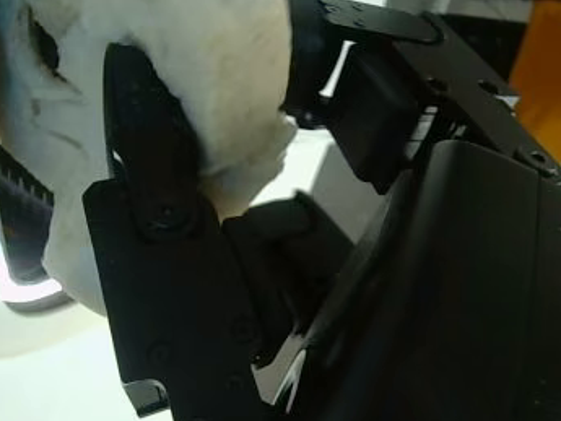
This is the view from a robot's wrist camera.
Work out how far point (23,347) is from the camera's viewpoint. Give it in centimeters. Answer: about 16.3 cm
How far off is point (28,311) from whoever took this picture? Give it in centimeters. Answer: about 15.8 cm
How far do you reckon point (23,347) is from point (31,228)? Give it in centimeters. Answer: about 4.0 cm
